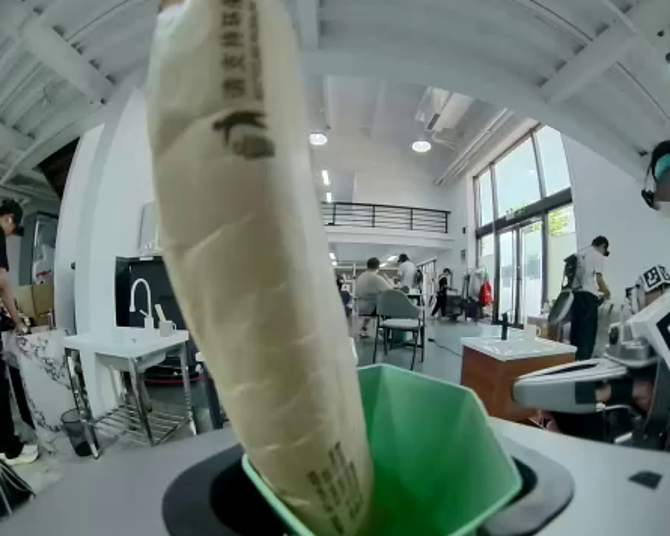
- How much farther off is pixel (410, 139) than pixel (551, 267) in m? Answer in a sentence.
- I'd say 3.27 m.
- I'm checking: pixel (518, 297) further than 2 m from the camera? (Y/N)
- Y
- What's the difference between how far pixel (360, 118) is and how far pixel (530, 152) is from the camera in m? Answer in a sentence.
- That's about 2.49 m.
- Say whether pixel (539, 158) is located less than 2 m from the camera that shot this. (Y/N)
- N
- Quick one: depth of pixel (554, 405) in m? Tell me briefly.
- Depth: 0.11 m.
